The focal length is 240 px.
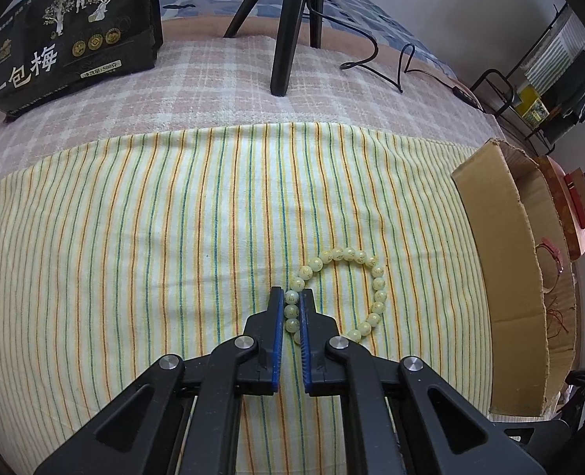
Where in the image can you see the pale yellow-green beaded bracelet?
(367, 285)

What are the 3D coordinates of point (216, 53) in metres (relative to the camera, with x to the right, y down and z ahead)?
(-0.079, -0.193, 0.189)

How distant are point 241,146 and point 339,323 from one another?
123mm

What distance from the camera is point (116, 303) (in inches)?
3.84

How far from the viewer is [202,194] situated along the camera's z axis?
0.13 m

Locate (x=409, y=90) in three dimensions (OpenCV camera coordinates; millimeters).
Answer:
(158, -196, 252)

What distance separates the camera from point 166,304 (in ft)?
0.35

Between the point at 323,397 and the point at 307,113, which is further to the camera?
the point at 307,113

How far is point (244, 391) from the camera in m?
0.06

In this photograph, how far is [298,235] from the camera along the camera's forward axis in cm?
13.5

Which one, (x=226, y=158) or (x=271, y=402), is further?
(x=226, y=158)

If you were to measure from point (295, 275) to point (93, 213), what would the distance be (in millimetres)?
126

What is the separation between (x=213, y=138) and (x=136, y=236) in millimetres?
79

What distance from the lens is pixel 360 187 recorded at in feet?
0.52

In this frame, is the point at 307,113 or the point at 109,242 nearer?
the point at 109,242

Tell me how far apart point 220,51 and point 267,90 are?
0.09 meters

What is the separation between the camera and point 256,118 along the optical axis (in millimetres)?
161

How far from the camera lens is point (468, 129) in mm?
265
